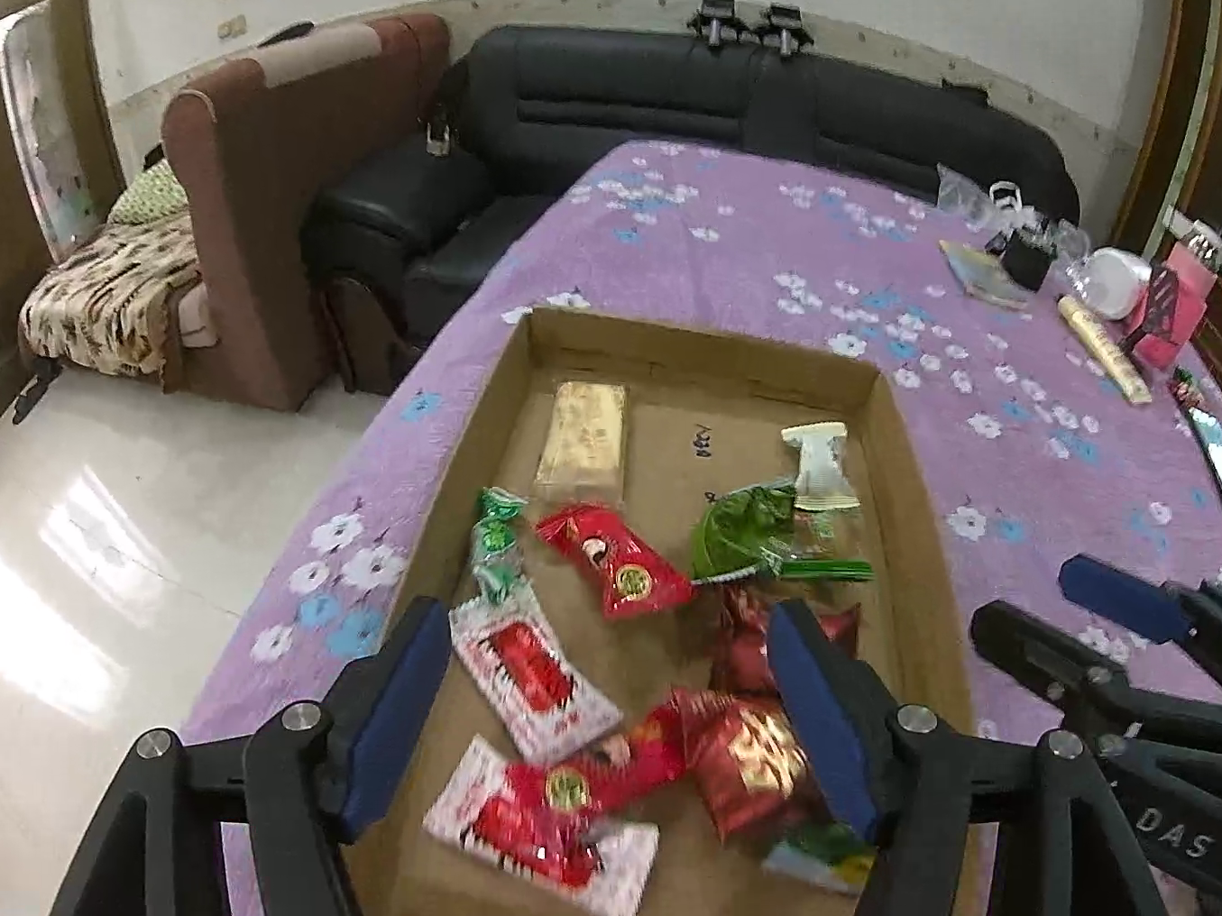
Side to side, the width of the gold bar is about four centimetres.
From the green packet located at (748, 528) to the cardboard tray located at (915, 488) it is nine centimetres.
Looking through the camera, the gold bar is about twenty-six centimetres away.
